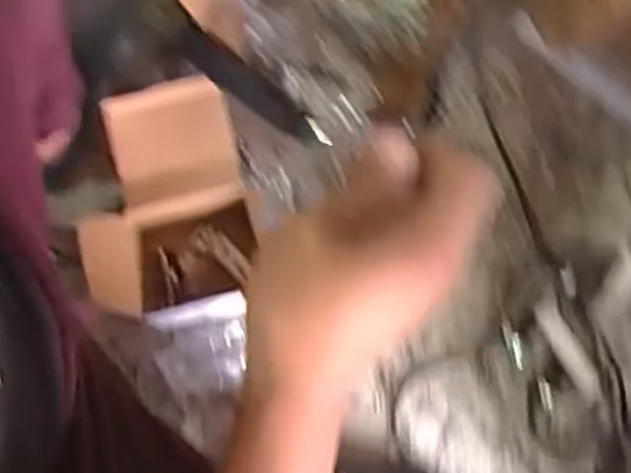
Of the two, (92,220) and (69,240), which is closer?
(92,220)

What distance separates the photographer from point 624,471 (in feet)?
2.811

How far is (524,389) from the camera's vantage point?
2.971 feet

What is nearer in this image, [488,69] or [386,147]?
[386,147]

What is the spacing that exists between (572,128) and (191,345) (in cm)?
56.4

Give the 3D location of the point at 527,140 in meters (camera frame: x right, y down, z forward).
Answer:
(0.290, -0.132, 1.011)

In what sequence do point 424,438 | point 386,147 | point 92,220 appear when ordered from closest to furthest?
point 386,147 → point 92,220 → point 424,438

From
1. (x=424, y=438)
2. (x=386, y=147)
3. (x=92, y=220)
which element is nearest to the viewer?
(x=386, y=147)

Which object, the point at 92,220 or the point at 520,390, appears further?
the point at 520,390

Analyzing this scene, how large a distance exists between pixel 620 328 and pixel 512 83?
33.8cm

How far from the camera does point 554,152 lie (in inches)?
39.32

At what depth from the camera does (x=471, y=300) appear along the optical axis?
927 millimetres

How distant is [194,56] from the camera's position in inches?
32.08

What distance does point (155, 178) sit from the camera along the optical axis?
871 millimetres

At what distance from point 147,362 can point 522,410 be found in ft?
1.528

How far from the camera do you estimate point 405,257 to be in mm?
306

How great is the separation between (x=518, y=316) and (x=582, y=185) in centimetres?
21.6

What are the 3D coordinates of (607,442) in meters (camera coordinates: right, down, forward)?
(0.341, 0.241, 0.865)

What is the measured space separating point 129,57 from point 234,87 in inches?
9.06

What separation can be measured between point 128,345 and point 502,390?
46.8 centimetres

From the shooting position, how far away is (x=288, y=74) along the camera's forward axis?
2.627 ft

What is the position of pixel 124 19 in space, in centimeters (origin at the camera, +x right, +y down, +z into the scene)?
(-25.4, -28.8, 96.3)

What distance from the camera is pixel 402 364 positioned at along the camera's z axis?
0.928 meters
